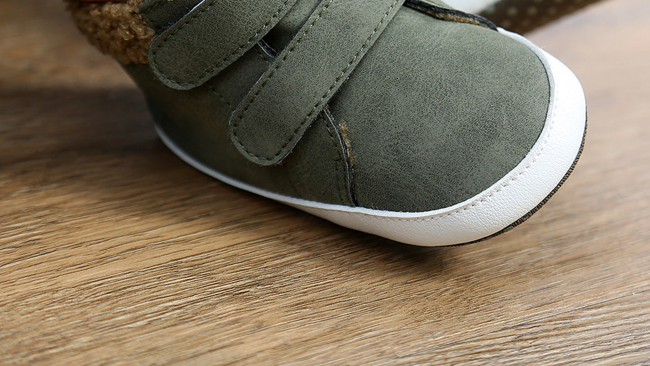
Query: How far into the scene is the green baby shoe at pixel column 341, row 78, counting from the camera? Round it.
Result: Roughly 10 in.
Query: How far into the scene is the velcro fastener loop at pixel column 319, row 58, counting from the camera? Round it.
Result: Roughly 10 in.
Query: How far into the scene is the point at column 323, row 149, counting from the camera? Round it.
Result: Roughly 10 in.
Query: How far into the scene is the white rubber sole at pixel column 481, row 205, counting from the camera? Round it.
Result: Roughly 10 in.
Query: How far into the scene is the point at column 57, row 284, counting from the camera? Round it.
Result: Roughly 10 in.
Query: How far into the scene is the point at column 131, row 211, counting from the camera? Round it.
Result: Roughly 11 in.
